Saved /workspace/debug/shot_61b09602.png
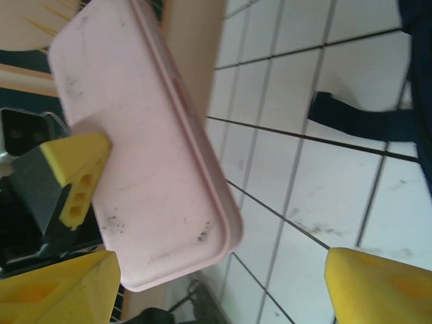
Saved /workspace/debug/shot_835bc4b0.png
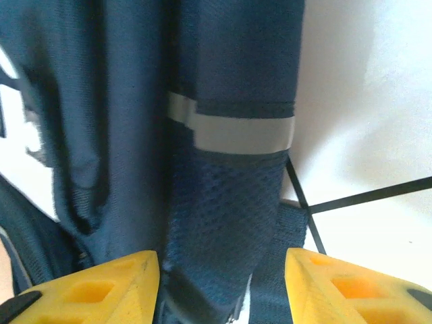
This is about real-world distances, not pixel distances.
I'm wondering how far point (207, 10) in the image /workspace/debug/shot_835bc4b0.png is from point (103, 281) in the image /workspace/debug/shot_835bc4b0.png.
Straight line: 7.7 centimeters.
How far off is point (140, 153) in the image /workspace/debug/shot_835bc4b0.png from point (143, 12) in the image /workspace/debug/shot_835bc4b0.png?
Best guess: 4.7 centimeters.
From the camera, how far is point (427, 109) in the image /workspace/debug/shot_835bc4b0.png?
Depth: 9.0 centimeters.
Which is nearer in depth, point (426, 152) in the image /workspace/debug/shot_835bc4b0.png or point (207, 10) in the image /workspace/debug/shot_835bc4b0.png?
Closer: point (207, 10) in the image /workspace/debug/shot_835bc4b0.png
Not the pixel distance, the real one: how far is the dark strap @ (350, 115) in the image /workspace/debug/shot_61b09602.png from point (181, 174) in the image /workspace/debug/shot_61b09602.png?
About 17.7 centimeters.
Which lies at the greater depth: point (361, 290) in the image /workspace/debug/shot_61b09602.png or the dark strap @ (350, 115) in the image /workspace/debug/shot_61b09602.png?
It would be the dark strap @ (350, 115) in the image /workspace/debug/shot_61b09602.png.
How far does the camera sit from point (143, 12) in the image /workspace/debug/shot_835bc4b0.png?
Roughly 8.3 centimeters.
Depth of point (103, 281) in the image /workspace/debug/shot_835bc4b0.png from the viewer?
Close to 7.0 centimeters.
